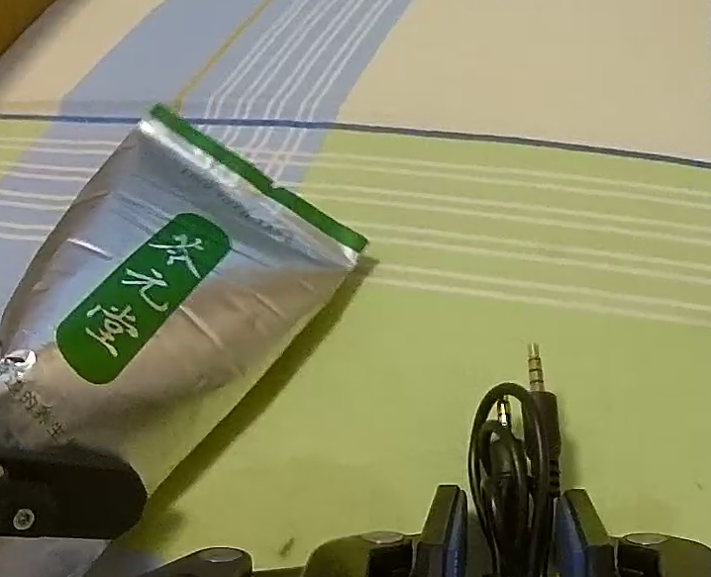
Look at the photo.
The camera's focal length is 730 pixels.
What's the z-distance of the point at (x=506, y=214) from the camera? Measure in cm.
23.8 cm

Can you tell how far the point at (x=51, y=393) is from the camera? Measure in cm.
16.1 cm

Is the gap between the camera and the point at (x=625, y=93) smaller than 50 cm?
Yep

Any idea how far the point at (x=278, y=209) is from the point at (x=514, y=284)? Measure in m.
0.073 m

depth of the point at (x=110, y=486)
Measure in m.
0.158 m

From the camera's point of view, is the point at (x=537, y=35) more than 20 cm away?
Yep

